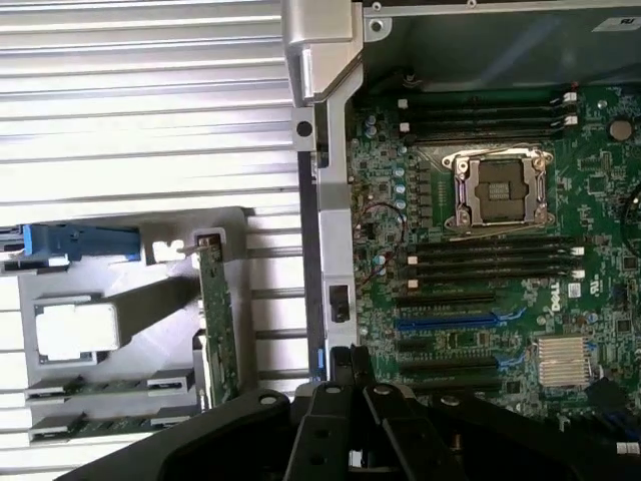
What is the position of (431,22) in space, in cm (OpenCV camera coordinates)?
(6.3, -12.6, 22.1)

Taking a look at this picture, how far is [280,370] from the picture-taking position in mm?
378

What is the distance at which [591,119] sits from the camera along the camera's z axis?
35.6 centimetres

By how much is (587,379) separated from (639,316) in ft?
0.25

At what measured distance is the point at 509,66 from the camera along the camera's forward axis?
0.31 metres

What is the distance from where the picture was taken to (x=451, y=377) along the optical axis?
362mm

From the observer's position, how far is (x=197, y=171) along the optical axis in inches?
14.72

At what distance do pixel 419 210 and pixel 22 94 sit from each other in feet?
1.28

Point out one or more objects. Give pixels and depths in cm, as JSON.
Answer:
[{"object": "square processor", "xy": [75, 331], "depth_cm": 23.2}, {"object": "tall green expansion card", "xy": [217, 321], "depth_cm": 32.0}]

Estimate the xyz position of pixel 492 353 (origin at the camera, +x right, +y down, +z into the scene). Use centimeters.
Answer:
(15.9, 10.0, 36.2)

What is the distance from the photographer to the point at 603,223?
14.11 inches

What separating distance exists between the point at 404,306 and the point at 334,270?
0.551ft

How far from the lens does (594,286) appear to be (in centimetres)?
36.1

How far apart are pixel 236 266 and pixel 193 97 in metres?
0.17

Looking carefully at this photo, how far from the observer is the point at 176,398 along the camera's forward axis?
0.37 metres
